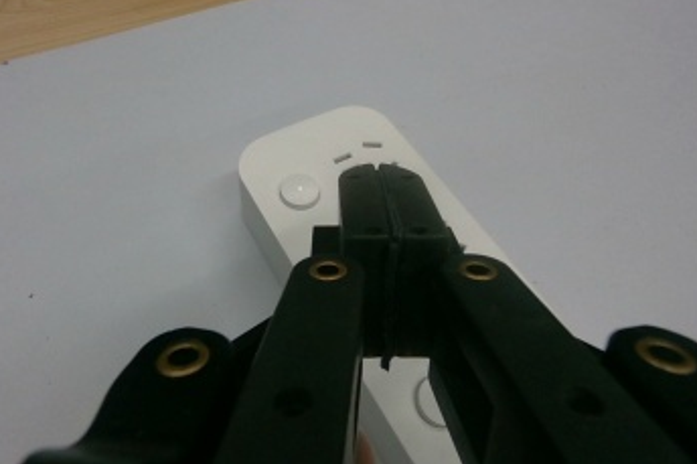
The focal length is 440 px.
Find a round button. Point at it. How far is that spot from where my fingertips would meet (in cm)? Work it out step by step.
Where the fingertips would meet: at (364, 204), depth ~ 10.8 cm
Round button: at (300, 191), depth ~ 16.2 cm
Forward = object depth - fingertip depth = 16.2 - 10.8 = 5.4 cm
Right of the fingertips ~ -2.1 cm
Down from the fingertips ~ -0.7 cm
Total distance = sqrt(forward**2 + right**2 + down**2) = sqrt(5.4**2 + (-2.1)**2 + (-0.7)**2) = 5.8 cm
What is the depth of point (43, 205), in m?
0.19
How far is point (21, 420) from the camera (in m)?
0.14
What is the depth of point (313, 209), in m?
0.16
